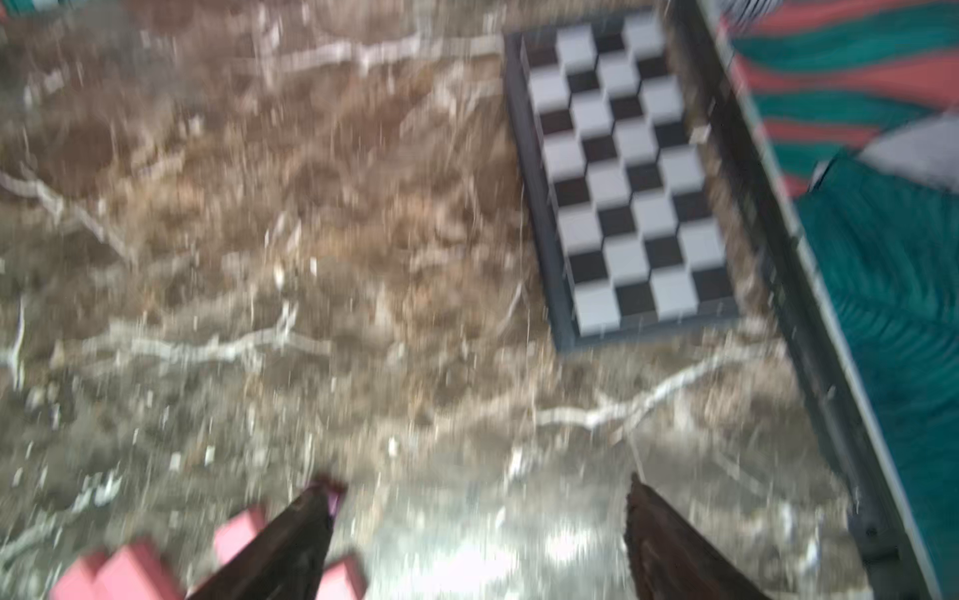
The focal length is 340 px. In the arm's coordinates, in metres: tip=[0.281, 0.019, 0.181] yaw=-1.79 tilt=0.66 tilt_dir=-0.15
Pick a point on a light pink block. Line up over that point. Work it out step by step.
Light pink block: at (231, 538)
Going straight down, the gripper lands at: (488, 423)
Gap right in the picture ≈ -0.190 m
Gap up in the picture ≈ -0.076 m
Picture right, in the arm's axes = (cos(yaw), sin(yaw)) = (cos(-1.79), sin(-1.79)) = (-0.217, -0.976)
Picture up, in the arm's axes = (-sin(yaw), cos(yaw)) = (0.976, -0.217)
Move = gap right * picture right + gap up * picture up = -0.190 * (-0.217, -0.976) + (-0.076) * (0.976, -0.217) = (-0.033, 0.202) m
Goal = tip + move = (0.281, 0.019) + (-0.033, 0.202) = (0.248, 0.221) m
Distance to move = sqrt((-0.033)^2 + 0.202^2) = 0.205 m
Already lined up (within 0.02 m)? 0.205 >= 0.02, so no
